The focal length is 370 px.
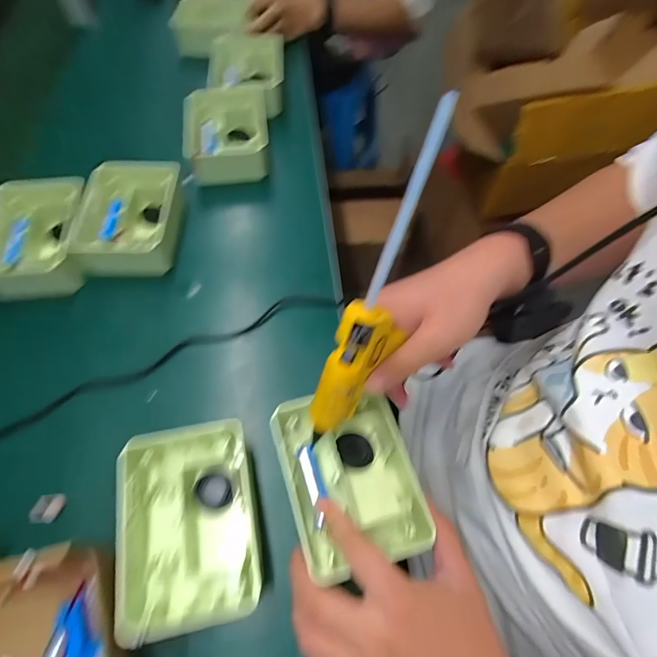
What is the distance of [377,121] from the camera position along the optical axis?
1.352m

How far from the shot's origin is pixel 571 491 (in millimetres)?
289

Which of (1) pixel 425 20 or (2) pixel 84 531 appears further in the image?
(1) pixel 425 20

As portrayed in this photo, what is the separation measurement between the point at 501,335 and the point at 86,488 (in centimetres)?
41.4

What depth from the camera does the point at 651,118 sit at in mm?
810

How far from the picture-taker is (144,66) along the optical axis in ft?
3.110

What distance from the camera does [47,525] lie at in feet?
1.023

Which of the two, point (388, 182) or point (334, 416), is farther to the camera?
point (388, 182)

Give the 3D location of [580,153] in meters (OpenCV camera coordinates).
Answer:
(0.531, -0.370, 0.845)

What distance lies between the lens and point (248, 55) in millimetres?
631

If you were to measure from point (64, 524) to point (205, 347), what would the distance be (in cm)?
20.8

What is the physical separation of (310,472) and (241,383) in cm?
12.4

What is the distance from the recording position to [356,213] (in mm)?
1082

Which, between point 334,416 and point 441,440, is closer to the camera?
point 334,416

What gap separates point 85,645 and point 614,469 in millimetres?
397

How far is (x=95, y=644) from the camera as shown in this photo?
0.829 feet

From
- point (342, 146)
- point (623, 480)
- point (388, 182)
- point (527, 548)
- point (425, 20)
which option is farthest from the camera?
point (342, 146)

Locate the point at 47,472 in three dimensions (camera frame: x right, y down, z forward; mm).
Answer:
(-266, 136, 330)

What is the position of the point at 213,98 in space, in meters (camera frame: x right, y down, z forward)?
(-0.172, -0.337, 0.552)

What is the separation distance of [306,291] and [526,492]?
0.909 meters

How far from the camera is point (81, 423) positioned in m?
0.352

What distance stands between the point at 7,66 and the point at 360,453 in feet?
4.052

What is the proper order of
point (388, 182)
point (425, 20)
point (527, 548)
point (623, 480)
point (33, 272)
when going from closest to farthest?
point (623, 480)
point (527, 548)
point (33, 272)
point (425, 20)
point (388, 182)
